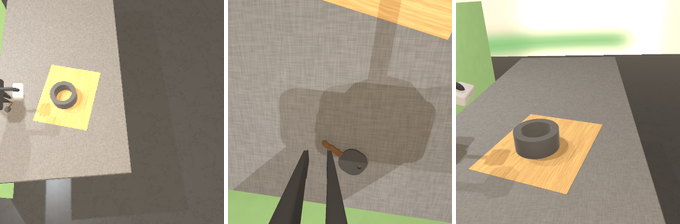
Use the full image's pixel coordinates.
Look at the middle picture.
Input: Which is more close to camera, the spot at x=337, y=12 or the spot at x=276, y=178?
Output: the spot at x=337, y=12
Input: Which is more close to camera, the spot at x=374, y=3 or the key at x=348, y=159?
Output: the spot at x=374, y=3
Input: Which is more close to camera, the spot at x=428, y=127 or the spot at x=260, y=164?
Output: the spot at x=428, y=127
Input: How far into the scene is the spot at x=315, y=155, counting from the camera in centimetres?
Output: 17.0 cm
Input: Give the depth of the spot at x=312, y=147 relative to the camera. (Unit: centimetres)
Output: 16.7 cm
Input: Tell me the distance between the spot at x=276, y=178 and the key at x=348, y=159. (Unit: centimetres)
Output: 8.7 cm
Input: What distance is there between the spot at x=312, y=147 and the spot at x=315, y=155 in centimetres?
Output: 0.9 cm
